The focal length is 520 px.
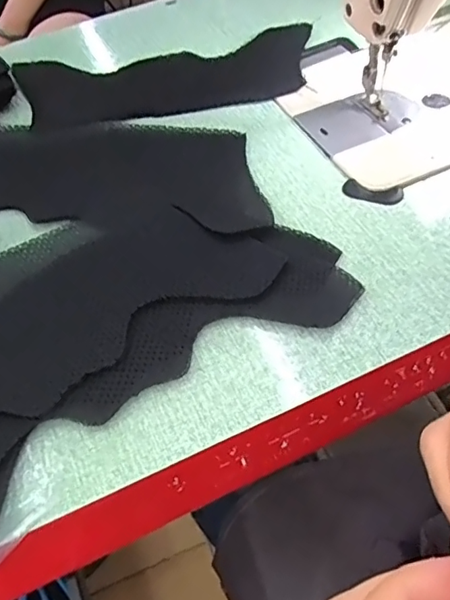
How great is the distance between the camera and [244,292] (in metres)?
0.33

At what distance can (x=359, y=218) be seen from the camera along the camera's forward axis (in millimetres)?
374

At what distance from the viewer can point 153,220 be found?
375 millimetres

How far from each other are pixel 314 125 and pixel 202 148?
97mm

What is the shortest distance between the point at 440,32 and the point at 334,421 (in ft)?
1.34

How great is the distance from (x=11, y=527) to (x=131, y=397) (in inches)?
3.49

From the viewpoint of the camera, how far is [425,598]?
0.440ft

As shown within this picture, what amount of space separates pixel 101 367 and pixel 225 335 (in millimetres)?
77

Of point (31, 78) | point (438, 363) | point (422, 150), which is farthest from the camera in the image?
point (31, 78)

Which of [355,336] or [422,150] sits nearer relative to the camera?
[355,336]

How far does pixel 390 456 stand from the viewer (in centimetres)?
50.6

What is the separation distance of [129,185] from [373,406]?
0.767 ft

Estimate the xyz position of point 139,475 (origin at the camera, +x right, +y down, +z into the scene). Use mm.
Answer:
(-46, 93, 278)

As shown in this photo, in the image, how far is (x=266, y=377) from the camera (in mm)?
307

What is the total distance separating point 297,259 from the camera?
0.35 m

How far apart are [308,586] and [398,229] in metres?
0.30

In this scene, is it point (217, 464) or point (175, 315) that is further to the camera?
point (175, 315)

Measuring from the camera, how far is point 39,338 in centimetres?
31.9

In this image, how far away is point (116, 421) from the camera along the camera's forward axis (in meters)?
0.30

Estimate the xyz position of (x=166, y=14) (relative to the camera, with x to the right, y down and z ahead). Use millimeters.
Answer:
(-64, -313, 570)

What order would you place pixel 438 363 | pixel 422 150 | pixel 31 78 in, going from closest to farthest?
1. pixel 438 363
2. pixel 422 150
3. pixel 31 78

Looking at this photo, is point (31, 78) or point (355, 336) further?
point (31, 78)

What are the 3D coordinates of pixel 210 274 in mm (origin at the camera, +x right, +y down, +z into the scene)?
(-10, -17, 340)
